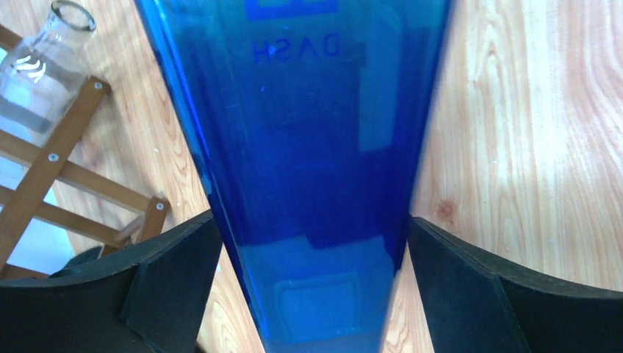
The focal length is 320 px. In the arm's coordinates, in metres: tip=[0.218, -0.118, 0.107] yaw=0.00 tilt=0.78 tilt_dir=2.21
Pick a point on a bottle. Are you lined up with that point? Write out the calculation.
Bottle: pixel (42, 65)
Where the gripper would land, going straight down: (385, 175)
Error right in the picture ≈ -0.276 m
Error up in the picture ≈ 0.077 m
Picture right, in the arm's axes = (cos(yaw), sin(yaw)) = (cos(0.00), sin(0.00)) = (1.000, 0.000)
Picture up, in the arm's axes = (-sin(yaw), cos(yaw)) = (0.000, 1.000)
Move = error right * picture right + error up * picture up = -0.276 * (1.000, 0.000) + 0.077 * (0.000, 1.000) = (-0.276, 0.077) m
Target = tip + move = (0.218, -0.118) + (-0.276, 0.077) = (-0.058, -0.041) m
Length of the move = sqrt((-0.276)^2 + 0.077^2) = 0.287 m
Lined up (within 0.02 m)? 0.287 >= 0.02, so no
